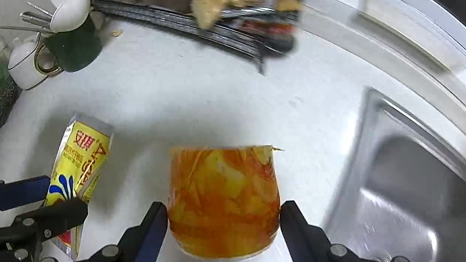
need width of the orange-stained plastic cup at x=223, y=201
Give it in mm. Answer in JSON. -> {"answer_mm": 48}
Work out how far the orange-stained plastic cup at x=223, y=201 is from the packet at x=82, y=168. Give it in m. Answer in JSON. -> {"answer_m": 0.091}
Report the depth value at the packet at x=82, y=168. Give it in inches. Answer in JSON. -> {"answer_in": 4.6}
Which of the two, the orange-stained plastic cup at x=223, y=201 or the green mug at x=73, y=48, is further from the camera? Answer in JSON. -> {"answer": "green mug"}
